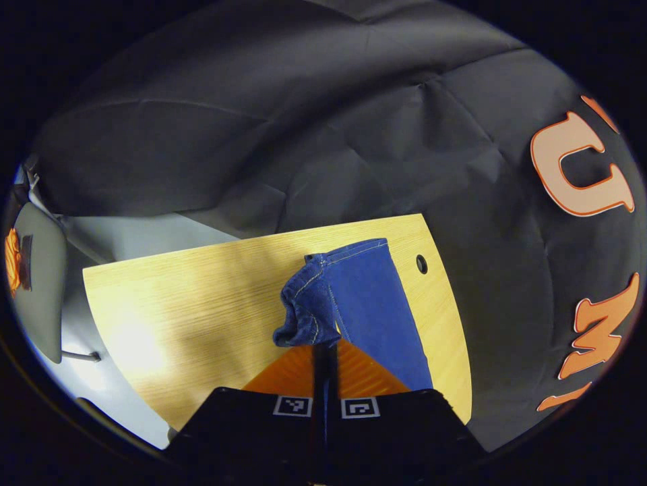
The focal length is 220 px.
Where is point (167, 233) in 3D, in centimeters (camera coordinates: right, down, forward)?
(-77.7, -5.8, 87.2)

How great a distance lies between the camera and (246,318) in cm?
22.9

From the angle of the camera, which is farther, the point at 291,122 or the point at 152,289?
the point at 291,122

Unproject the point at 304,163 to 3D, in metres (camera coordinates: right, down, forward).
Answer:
(-0.063, -0.304, 0.683)

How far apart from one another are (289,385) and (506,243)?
1.973ft

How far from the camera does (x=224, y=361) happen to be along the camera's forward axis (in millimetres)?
191

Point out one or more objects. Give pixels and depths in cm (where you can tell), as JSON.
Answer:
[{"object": "grey chair", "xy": [34, 283]}, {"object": "blue jeans", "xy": [367, 304], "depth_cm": 34.9}, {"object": "counter", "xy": [193, 310], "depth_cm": 19.5}]

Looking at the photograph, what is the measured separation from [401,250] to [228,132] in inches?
22.32

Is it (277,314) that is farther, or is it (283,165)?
(283,165)

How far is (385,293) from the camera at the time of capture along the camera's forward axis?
38.9cm

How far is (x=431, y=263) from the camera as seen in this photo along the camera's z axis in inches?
22.30

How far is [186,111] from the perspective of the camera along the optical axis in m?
0.339

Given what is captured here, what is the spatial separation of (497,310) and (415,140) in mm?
617

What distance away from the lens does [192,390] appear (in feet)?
0.492

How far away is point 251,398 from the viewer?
0.059 m

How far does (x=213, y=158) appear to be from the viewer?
22.11 inches

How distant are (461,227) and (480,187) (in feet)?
0.479

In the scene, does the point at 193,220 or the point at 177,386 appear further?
the point at 193,220
